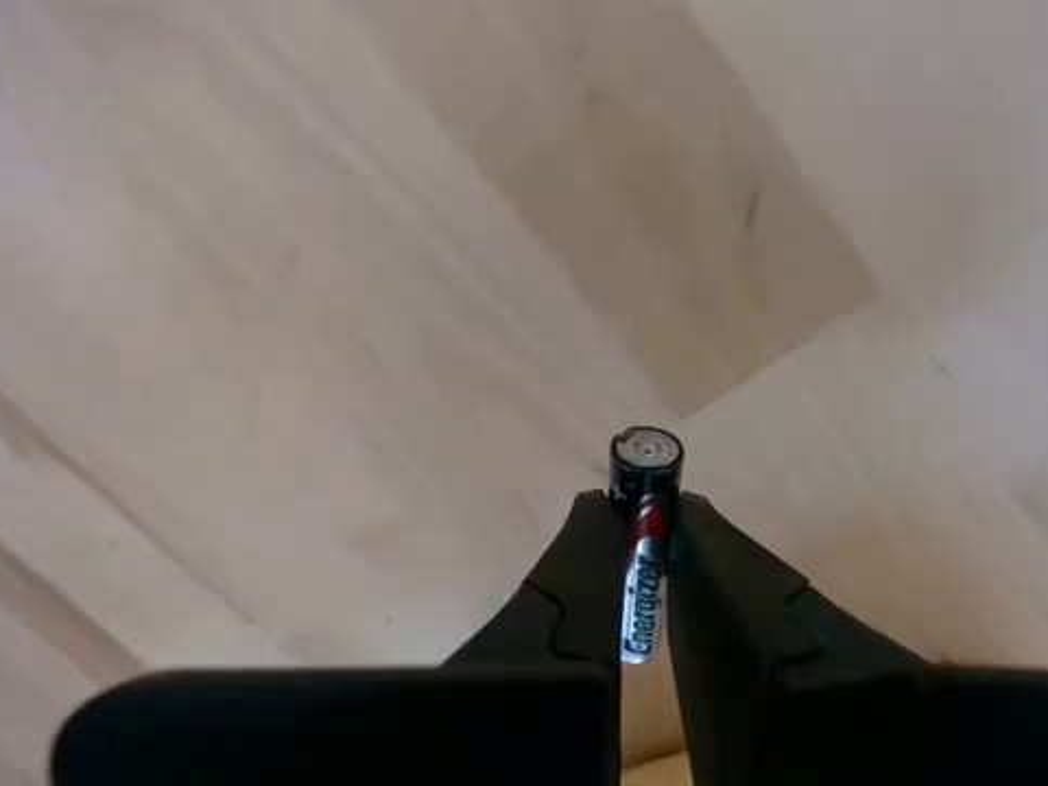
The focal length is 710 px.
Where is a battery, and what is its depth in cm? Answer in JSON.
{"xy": [645, 455], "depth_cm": 9.6}
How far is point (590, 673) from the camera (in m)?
0.036
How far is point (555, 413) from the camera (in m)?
0.158
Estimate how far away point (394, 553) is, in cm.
18.3
